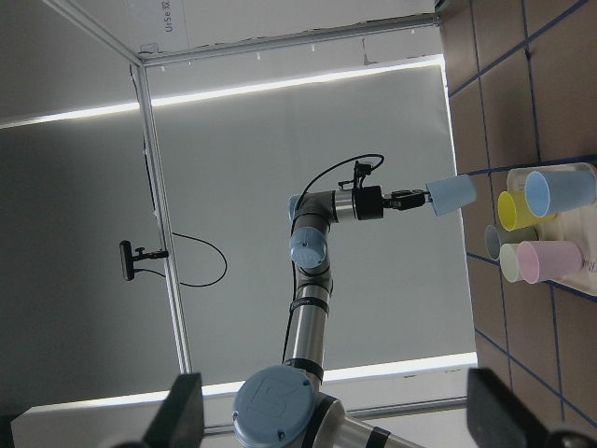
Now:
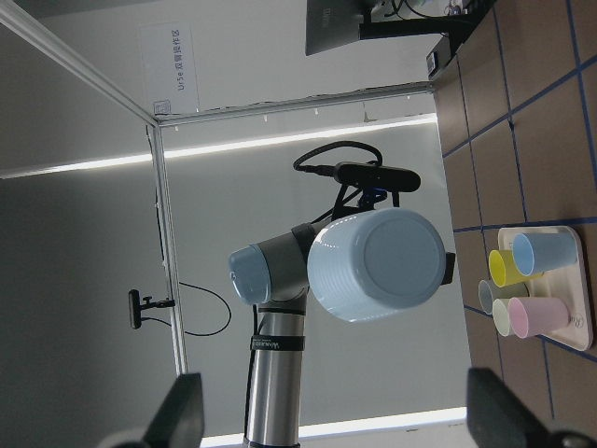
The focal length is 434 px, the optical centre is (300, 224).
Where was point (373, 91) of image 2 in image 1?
[375, 24]
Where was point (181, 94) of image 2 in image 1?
[169, 36]
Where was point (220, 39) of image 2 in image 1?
out of view
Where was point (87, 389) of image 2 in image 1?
[87, 341]
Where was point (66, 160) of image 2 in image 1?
[52, 109]
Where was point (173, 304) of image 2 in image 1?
[166, 255]
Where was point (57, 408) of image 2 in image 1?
[59, 359]
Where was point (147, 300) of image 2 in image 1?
[140, 251]
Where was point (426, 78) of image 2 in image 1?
[432, 10]
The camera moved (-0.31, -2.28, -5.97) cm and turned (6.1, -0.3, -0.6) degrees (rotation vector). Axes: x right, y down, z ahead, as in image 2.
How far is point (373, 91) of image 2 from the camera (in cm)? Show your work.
In image 1: (375, 24)
Lens distortion: small
Corrected for the turn = (375, 24) rotated by (-6.1, 0.3, 0.6) degrees = (376, 78)
Disparity in y = 78 − 91 = -13 px
Pixels from centre = 78 − 224 = -146 px
Depth = (focal length × move down − pixels from centre × move ahead) / disparity = (434 × (-2.28) − (-146) × (-5.97)) / (-13) = (-989.52 − 871.62) / (-13) = -1861.14 / (-13) = 143.2 cm
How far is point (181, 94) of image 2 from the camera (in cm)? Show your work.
In image 1: (169, 36)
Lens distortion: small
Corrected for the turn = (169, 36) rotated by (-6.1, 0.3, 0.6) degrees = (178, 88)
Disparity in y = 88 − 94 = -6 px, too small to triangulate
Depth ≈ 269.4 cm
